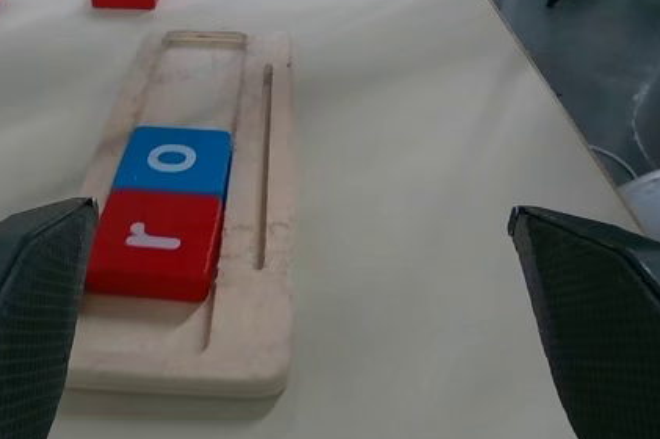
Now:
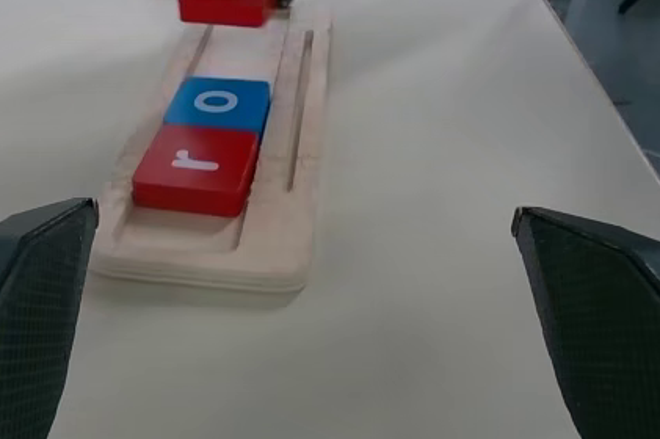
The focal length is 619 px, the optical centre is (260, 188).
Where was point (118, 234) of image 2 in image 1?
hidden
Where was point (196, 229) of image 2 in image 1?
[159, 320]
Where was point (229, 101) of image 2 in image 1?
[187, 157]
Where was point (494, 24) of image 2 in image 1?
[454, 50]
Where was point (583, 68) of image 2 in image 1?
[547, 99]
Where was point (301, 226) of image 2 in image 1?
[277, 315]
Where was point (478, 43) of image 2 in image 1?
[440, 73]
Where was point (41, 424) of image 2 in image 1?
on the gripper
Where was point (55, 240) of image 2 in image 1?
on the gripper
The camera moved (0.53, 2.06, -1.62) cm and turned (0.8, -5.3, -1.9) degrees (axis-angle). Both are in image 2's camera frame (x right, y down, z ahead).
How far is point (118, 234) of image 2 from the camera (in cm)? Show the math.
Same point in image 1: hidden, so can't triangulate
Depth by eye: about 15.4 cm
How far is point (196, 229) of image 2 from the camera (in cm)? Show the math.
Same point in image 1: (159, 320)
Lens distortion: small
With the camera's turn undone = (159, 320) rotated by (-0.8, 5.3, 1.9) degrees = (212, 325)
Disparity in y = 325 - 229 = 96 px
Pixels from centre = 325 - 188 = 137 px
Depth = (focal length * move down - pixels from centre * move ahead) / disparity = (619 * 2.06 - 137 * (-1.62)) / 96 = (1275.14 - (-221.94)) / 96 = 1497.08 / 96 = 15.6 cm
